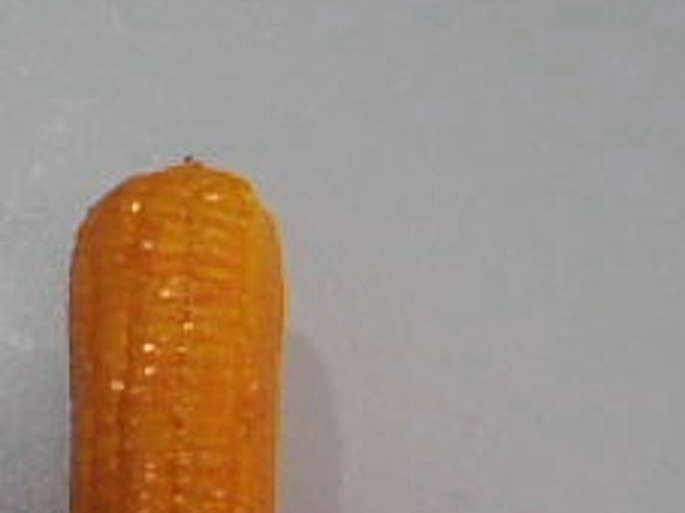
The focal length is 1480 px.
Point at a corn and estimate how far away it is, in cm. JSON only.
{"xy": [179, 254], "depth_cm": 28.9}
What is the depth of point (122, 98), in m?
0.36
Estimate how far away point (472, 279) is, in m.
0.33
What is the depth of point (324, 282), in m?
0.34
